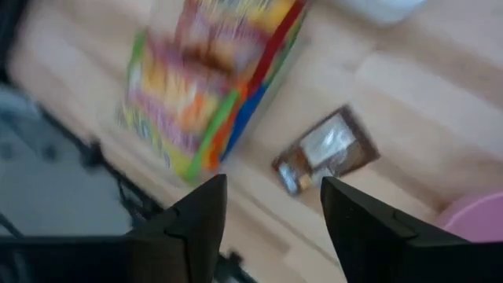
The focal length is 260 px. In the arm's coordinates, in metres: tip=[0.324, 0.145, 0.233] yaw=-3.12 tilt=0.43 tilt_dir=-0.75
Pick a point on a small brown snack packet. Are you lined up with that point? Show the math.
Small brown snack packet: pixel (334, 148)
Spot straight below the gripper: (316, 145)
Gap right in the picture ≈ 0.022 m
Gap up in the picture ≈ -0.003 m
Picture right, in the arm's axes = (cos(yaw), sin(yaw)) = (cos(-3.12), sin(-3.12)) = (-1.000, -0.022)
Picture up, in the arm's axes = (-sin(yaw), cos(yaw)) = (0.022, -1.000)
Move = gap right × picture right + gap up × picture up = 0.022 × (-1.000, -0.022) + (-0.003) × (0.022, -1.000) = (-0.022, 0.003) m
Goal = tip + move = (0.324, 0.145) + (-0.022, 0.003) = (0.302, 0.148) m
Distance to move = √((-0.022)² + 0.003²) = 0.022 m
Lined up (within 0.02 m)? 0.022 ≥ 0.02, so no
